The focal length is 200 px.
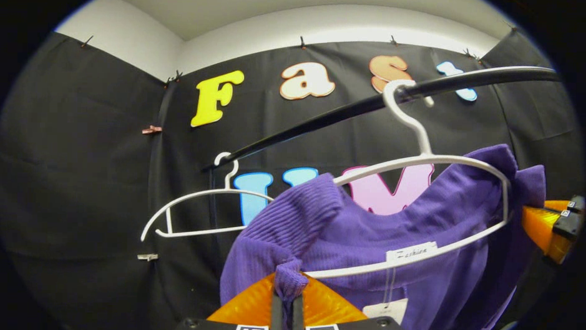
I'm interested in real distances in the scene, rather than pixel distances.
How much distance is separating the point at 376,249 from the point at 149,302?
1077 mm

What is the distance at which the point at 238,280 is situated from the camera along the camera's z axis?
122 millimetres

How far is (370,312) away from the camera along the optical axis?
0.137m

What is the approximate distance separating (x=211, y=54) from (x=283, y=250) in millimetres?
1606

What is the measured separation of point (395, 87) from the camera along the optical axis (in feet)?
0.546

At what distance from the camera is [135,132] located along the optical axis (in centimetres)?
79.4

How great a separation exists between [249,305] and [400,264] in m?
0.135

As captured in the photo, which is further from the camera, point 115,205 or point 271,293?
point 115,205

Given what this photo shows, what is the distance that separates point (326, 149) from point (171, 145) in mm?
767

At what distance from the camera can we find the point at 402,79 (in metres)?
0.747

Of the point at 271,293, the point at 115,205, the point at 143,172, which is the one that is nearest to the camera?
the point at 271,293

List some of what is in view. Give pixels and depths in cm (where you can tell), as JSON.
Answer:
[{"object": "hanger", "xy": [424, 159]}, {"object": "rail", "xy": [324, 118], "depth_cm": 23.9}]

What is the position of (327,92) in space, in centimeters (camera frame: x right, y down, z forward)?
(15.1, -36.3, 81.4)

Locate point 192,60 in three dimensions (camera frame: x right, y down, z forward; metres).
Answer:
(-0.781, -0.964, 1.242)

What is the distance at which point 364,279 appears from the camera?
146mm

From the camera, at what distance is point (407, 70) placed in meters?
0.758

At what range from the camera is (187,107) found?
0.944 metres

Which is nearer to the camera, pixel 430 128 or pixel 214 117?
pixel 430 128
